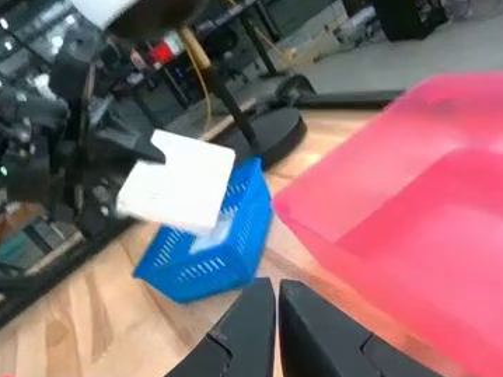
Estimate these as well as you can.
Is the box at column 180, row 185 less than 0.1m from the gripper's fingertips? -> no
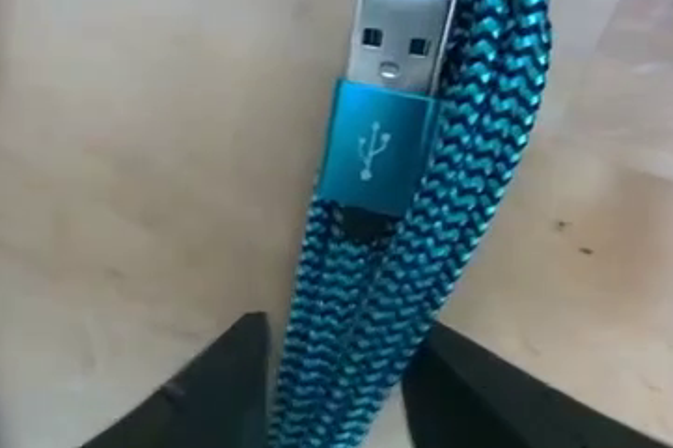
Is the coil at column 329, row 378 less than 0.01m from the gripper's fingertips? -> no
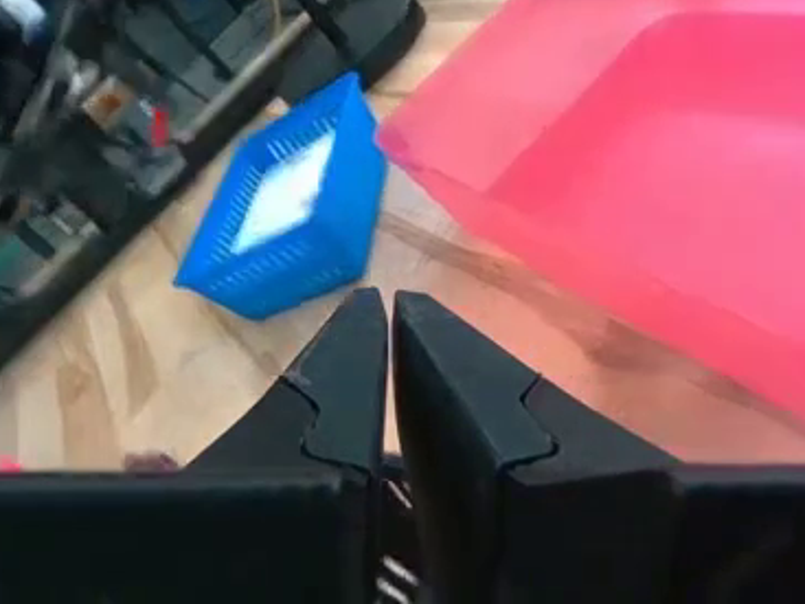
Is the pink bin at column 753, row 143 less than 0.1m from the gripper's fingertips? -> no
